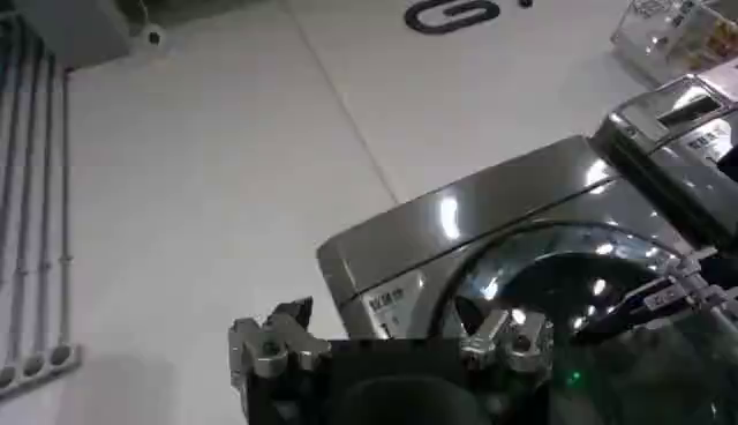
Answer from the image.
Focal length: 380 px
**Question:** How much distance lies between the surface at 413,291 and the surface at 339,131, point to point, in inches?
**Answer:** 57.5

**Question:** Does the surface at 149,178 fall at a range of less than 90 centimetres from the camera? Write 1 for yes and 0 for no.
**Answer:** 0

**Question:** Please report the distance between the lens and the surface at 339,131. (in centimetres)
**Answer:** 201.5

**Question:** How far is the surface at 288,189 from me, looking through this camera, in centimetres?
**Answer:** 179.4

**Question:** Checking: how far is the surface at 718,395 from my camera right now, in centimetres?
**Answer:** 60.5

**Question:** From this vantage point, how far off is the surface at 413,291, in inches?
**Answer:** 27.2

